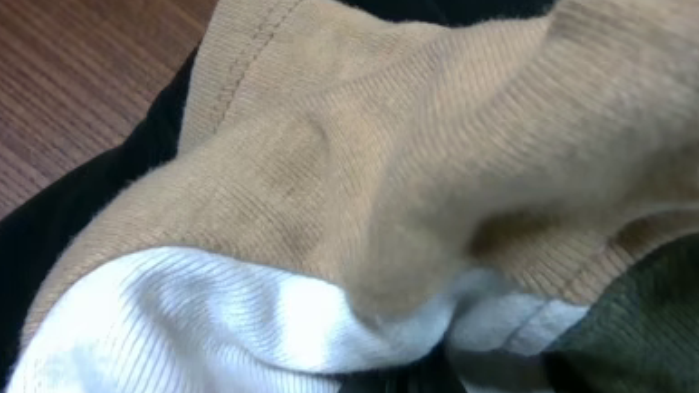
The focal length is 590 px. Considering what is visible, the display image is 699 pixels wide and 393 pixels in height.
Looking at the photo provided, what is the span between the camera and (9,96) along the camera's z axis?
0.661 feet

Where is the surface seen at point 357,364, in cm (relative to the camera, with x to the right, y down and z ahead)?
(0.1, 2.3, 8.4)

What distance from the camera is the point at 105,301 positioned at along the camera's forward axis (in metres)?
0.09

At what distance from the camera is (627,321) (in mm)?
80

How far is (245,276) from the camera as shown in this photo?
85 mm

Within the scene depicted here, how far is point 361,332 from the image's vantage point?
8.3 centimetres

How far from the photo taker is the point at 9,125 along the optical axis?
0.20 m

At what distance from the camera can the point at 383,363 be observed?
8.2 cm

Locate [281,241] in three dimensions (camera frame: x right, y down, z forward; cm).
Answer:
(-0.9, 0.6, 8.5)

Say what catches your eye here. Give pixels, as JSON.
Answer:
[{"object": "clothes", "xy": [553, 138]}]

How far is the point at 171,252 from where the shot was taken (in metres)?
0.09
